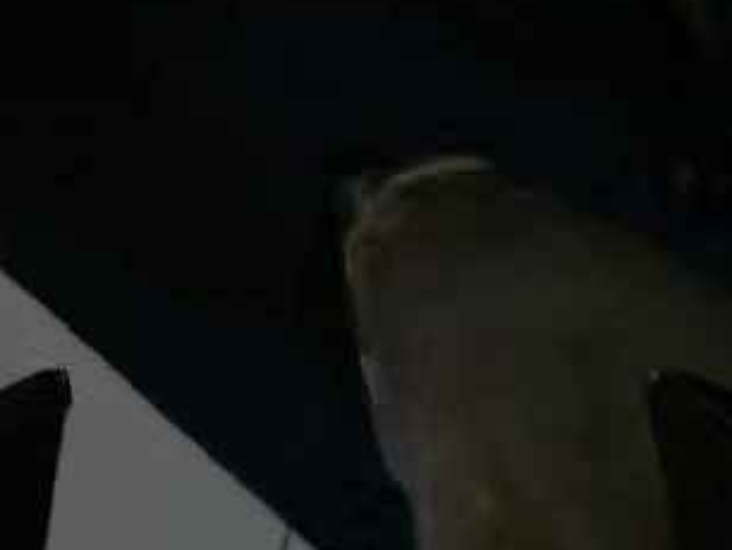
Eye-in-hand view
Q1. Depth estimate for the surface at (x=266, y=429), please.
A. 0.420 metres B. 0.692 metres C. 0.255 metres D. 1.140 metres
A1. B

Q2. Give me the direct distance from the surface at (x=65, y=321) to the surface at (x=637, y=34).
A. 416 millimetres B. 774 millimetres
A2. A

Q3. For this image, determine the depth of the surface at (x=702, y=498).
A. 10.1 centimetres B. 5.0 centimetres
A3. A

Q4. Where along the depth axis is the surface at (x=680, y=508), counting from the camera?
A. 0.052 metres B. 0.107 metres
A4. B

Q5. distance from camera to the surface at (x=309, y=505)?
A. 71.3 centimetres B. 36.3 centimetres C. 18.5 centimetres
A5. A

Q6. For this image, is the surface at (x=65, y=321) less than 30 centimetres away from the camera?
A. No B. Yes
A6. A

